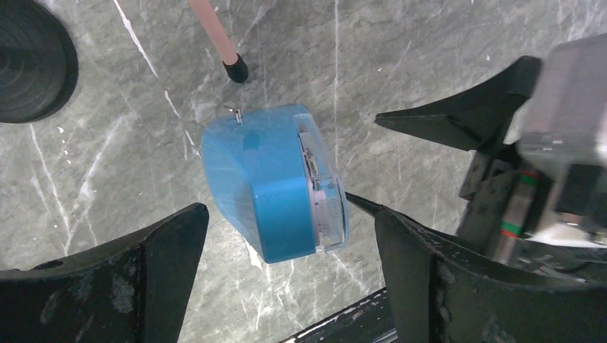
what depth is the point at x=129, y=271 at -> 0.082 m
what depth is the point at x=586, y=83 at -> 0.087 m
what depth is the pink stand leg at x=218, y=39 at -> 0.251 m
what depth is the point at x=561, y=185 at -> 0.094 m
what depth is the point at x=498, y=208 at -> 0.141 m
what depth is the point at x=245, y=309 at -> 0.362 m
